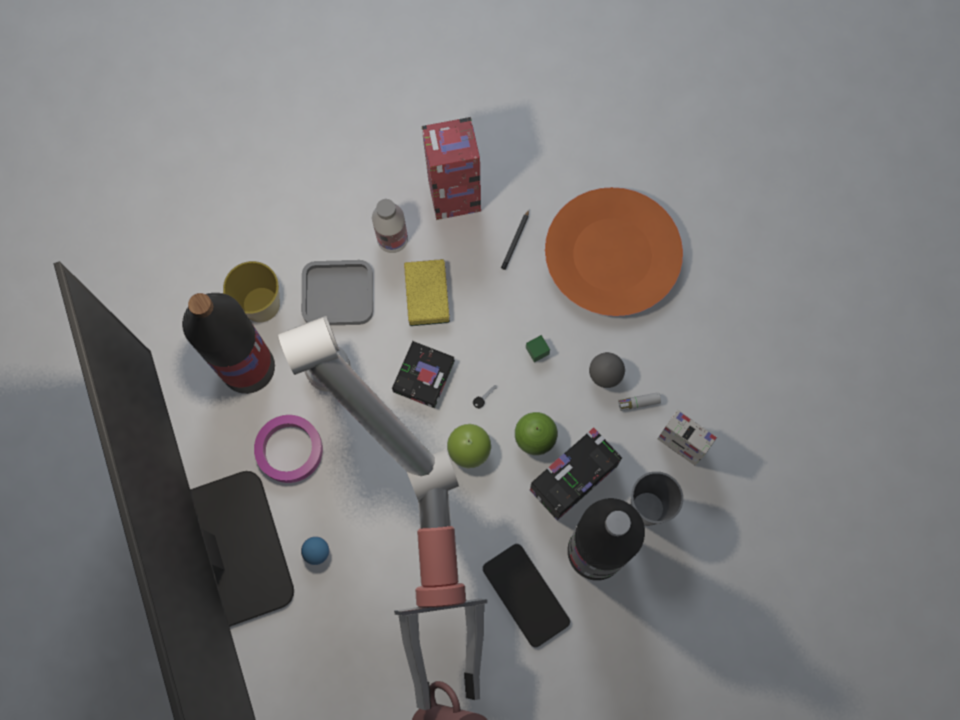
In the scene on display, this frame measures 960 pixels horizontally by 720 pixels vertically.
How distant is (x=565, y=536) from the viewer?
171.0cm

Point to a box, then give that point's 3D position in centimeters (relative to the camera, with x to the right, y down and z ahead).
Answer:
(686, 438), at (30.7, 11.7, 165.6)

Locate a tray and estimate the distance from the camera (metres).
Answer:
[337, 292], 1.822 metres

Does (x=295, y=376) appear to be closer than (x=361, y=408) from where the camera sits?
No

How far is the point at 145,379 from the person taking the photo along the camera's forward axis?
1544 millimetres

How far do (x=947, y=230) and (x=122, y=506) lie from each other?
4.505ft

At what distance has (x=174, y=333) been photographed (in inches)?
71.18

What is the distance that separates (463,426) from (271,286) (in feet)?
1.296

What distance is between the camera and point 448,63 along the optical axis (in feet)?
6.371

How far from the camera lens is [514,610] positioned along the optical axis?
167.1 centimetres

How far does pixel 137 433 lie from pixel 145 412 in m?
0.088

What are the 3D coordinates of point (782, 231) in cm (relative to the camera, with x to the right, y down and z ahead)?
(50.1, -21.3, 184.8)

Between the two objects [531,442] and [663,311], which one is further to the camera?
[663,311]

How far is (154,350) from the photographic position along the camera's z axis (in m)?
1.800

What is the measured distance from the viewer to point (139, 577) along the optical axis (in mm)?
1198

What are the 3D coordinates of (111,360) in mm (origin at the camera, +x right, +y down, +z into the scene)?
(-458, 1, 1386)

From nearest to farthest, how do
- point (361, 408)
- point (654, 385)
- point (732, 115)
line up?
point (361, 408) → point (654, 385) → point (732, 115)

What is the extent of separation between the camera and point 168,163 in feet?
6.211

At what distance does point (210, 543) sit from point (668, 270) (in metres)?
0.835
